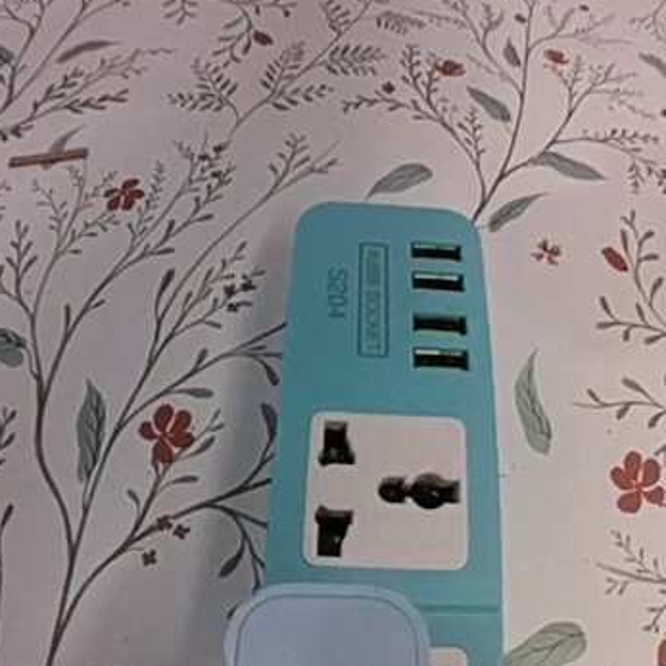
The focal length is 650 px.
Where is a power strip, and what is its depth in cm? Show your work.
Location: (386, 482)
Edges: (275, 475), (498, 475)
Size in pixels = 498 − 275 = 223 px
Actual size ≈ 4.8 cm
Depth = focal length × actual size ÷ size in pixels = 650 × 4.8 ÷ 223 = 14.0 cm
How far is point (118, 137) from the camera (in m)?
0.221
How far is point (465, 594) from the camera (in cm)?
12.5
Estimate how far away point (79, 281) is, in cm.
19.1
